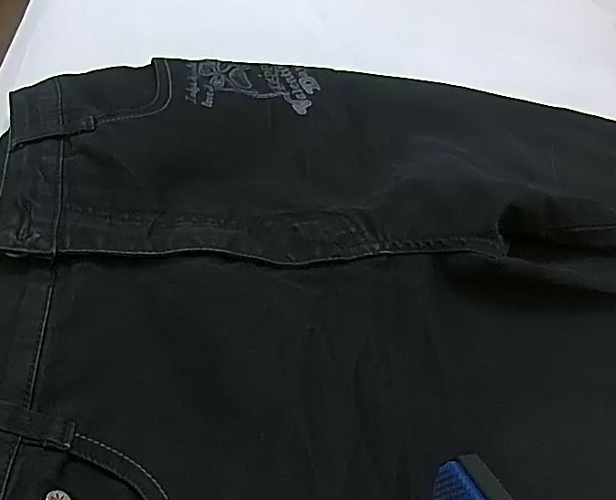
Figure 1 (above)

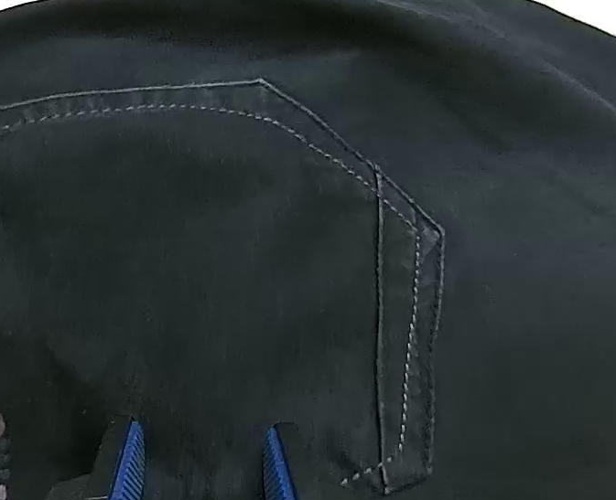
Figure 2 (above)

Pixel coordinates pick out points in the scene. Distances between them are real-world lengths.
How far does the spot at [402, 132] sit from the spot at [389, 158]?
15 mm
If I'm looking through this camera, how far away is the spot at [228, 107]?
171 mm
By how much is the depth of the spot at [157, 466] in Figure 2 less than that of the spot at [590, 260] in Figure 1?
244 mm
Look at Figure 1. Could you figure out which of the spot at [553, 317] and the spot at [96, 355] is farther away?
The spot at [553, 317]
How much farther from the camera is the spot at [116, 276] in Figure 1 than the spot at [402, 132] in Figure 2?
62 mm
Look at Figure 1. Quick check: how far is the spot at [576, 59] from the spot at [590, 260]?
503 mm
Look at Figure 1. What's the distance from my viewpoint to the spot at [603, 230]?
370 mm
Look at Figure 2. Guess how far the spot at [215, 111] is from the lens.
169 mm
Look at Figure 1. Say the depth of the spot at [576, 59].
727 mm
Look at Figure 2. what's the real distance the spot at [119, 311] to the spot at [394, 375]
77 mm
